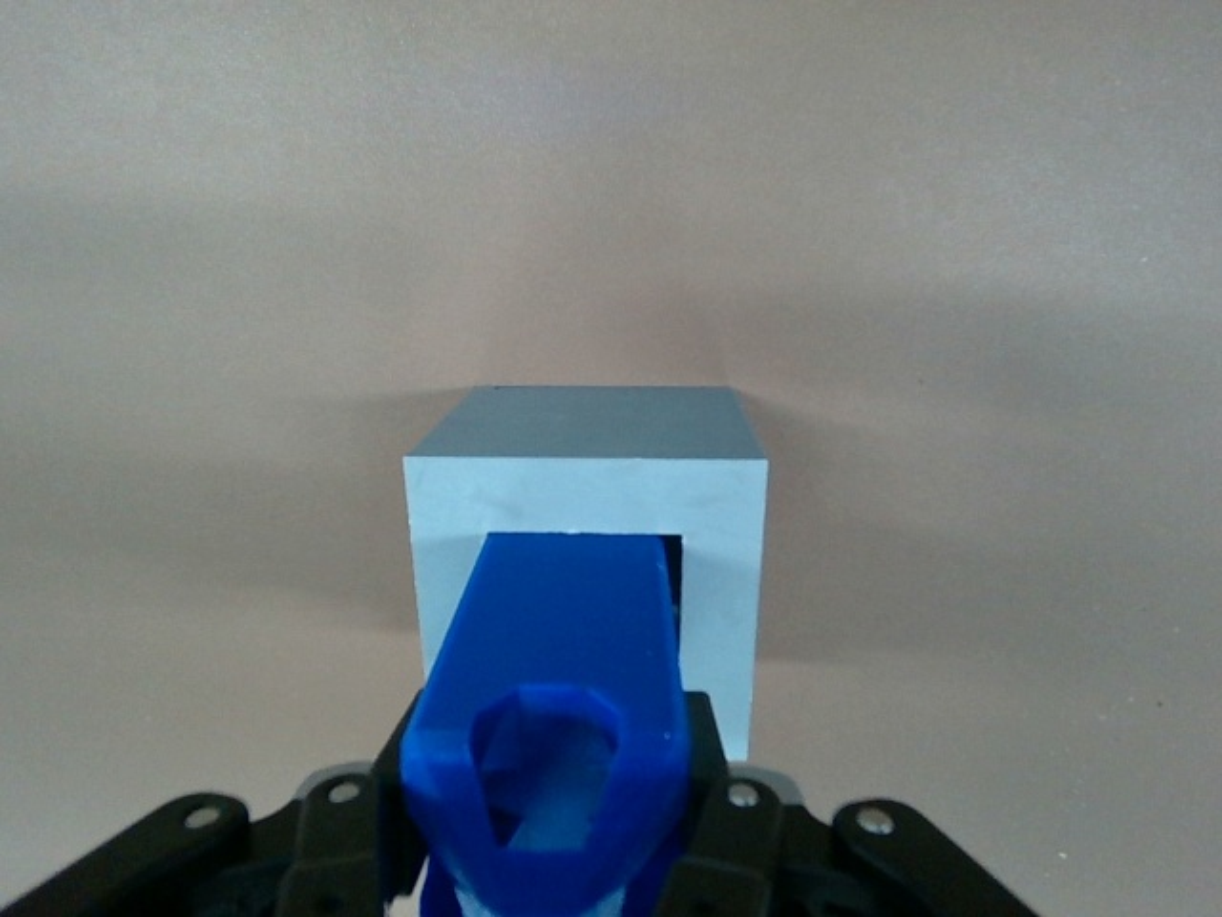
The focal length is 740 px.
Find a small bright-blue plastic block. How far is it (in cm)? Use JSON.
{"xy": [545, 749], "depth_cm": 12.9}
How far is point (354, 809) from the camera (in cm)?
10.4
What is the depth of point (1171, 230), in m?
0.235
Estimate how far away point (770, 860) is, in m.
0.091
